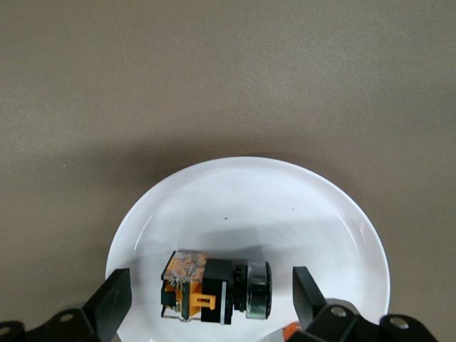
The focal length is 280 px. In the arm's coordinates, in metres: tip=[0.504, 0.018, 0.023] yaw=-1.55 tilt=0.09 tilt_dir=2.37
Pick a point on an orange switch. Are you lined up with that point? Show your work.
Orange switch: at (214, 288)
Where the gripper would land: (215, 254)
Error right in the picture ≈ 0.001 m
Error up in the picture ≈ -0.012 m
Picture right, in the arm's axes = (cos(yaw), sin(yaw)) = (cos(-1.55), sin(-1.55)) = (0.021, -1.000)
Picture up, in the arm's axes = (-sin(yaw), cos(yaw)) = (1.000, 0.021)
Move = error right * picture right + error up * picture up = 0.001 * (0.021, -1.000) + (-0.012) * (1.000, 0.021) = (-0.012, -0.001) m
Target = tip + move = (0.504, 0.018) + (-0.012, -0.001) = (0.492, 0.017) m
Length of the move = sqrt((-0.012)^2 + (-0.001)^2) = 0.012 m
Lined up (within 0.02 m)? 0.012 < 0.02, so yes
